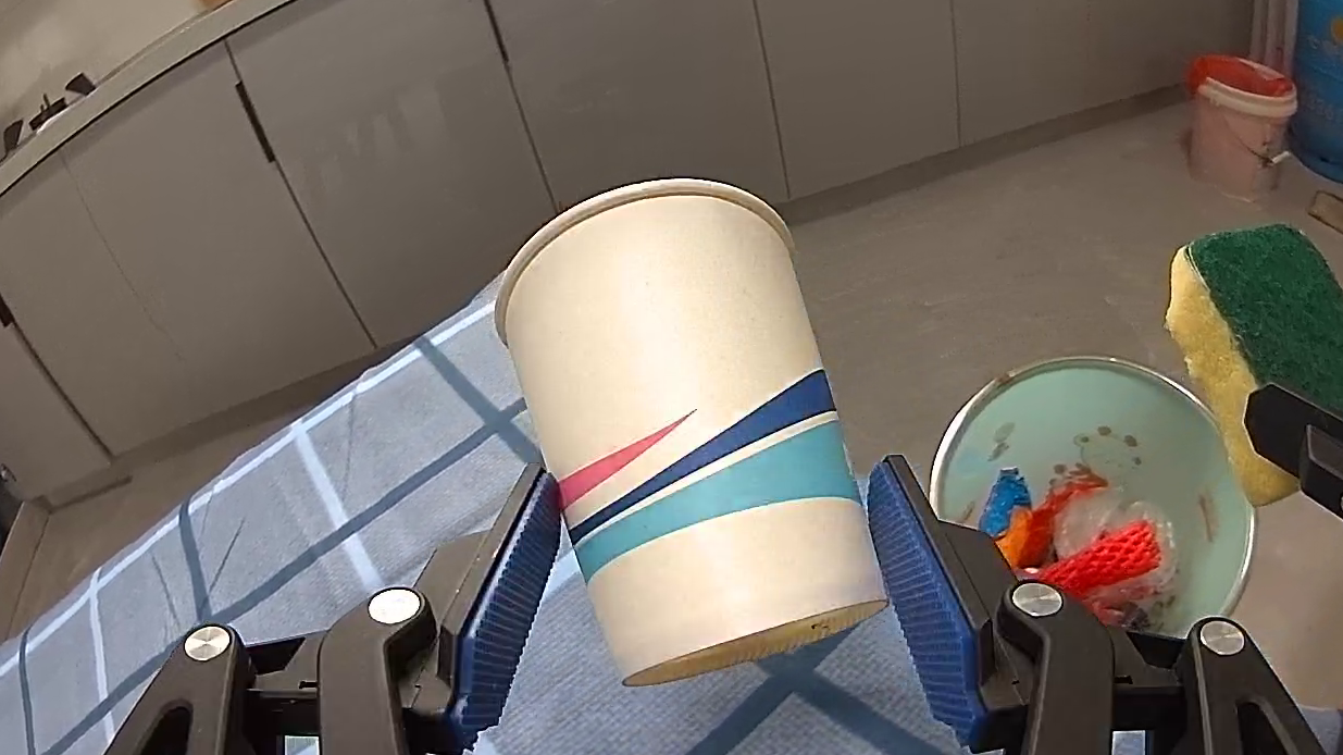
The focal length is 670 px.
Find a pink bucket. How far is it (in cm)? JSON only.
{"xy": [1238, 124], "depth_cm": 103.2}
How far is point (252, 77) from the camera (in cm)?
85.6
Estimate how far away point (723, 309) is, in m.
0.121
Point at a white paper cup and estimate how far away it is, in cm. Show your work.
Location: (651, 316)
Opposite edges: (546, 462), (828, 386)
Apparent size = √((828 - 546)² + (462 - 386)²) = 292 px
Actual size ≈ 5.4 cm
Depth = focal length × actual size / apparent size = 670 × 5.4 / 292 = 12.4 cm
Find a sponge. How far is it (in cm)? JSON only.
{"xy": [1261, 311], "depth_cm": 12.2}
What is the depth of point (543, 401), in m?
0.124
